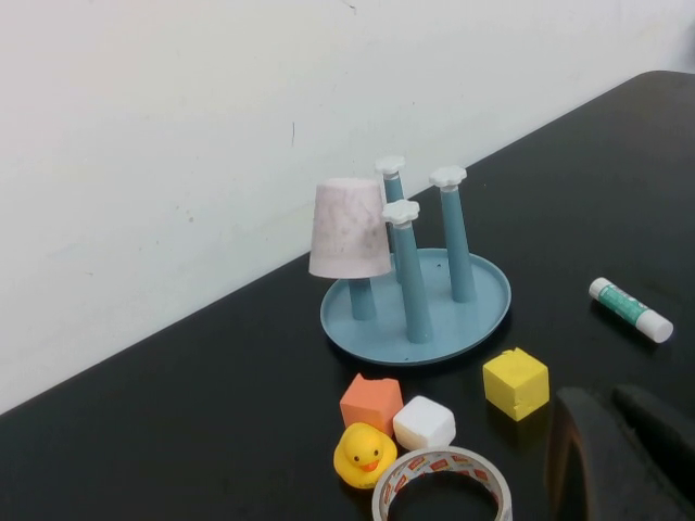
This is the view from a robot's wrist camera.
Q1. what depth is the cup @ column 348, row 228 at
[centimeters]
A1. That's 58.8 cm.

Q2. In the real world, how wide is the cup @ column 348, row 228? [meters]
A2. Something like 0.067 m.

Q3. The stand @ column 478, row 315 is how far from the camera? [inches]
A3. Somewhere near 25.2 in.

